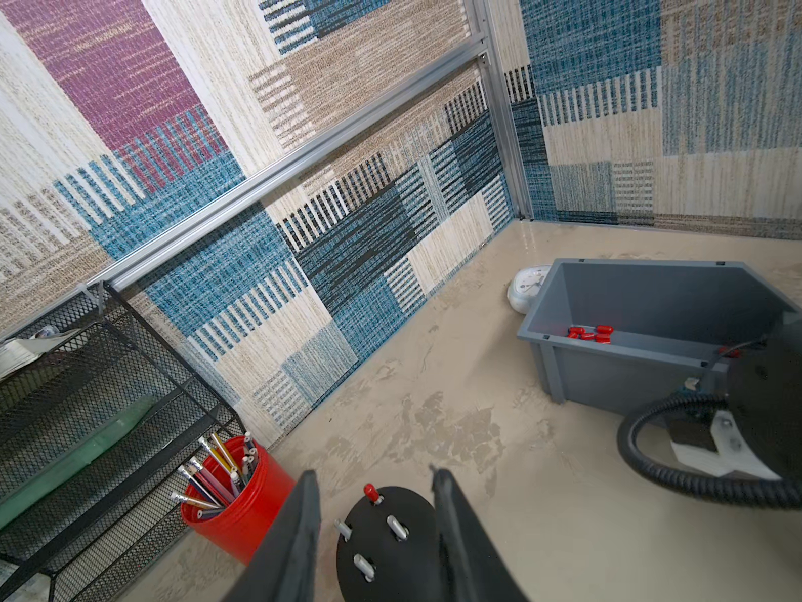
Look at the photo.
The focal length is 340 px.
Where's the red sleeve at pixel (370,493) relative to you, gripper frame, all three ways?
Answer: Left: 0.009 meters, down: 0.223 meters, forward: 0.151 meters
